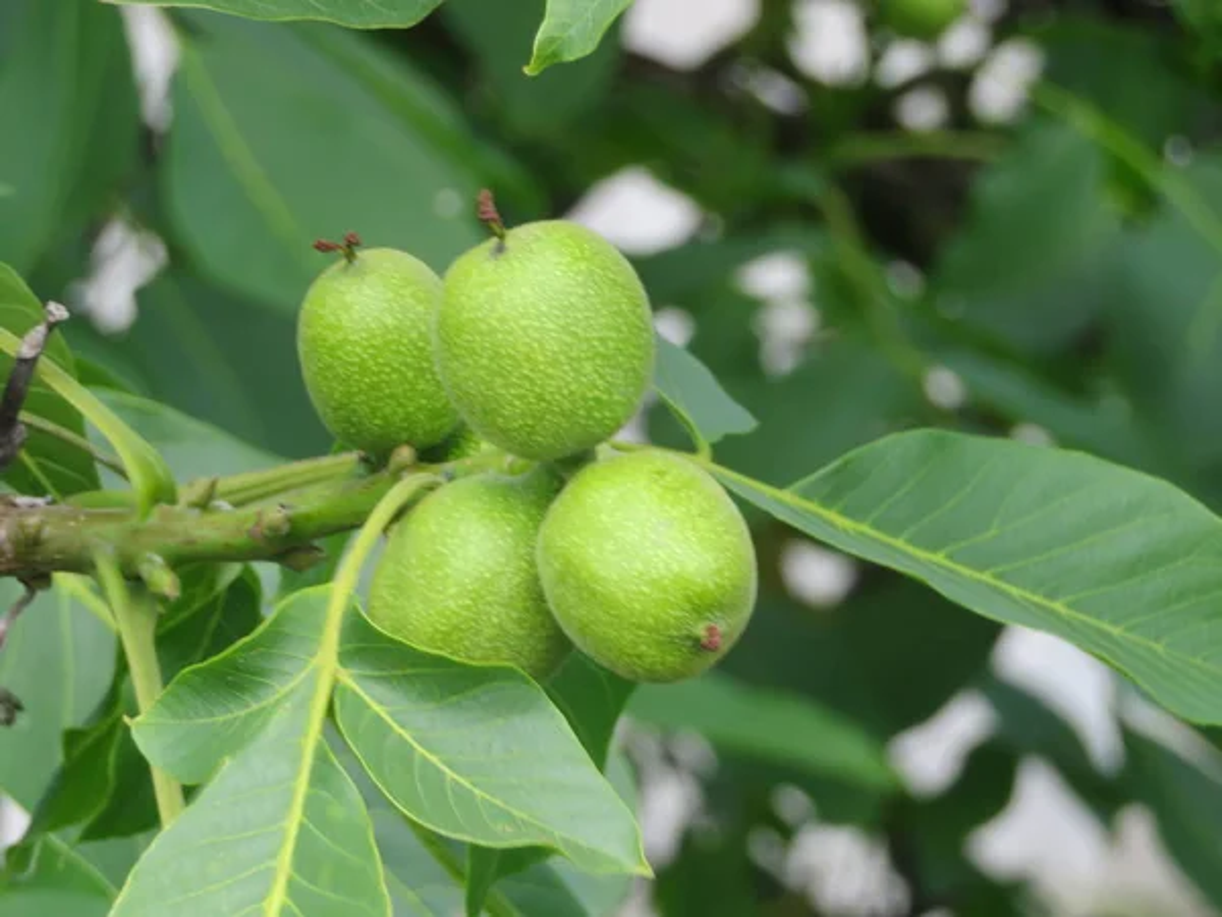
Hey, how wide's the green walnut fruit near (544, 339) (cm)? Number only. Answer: 3.7
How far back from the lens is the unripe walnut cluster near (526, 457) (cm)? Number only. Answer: 45.7
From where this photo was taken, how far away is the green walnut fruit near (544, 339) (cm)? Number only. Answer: 44.6
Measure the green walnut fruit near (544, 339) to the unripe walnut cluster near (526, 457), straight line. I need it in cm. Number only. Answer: 2.3
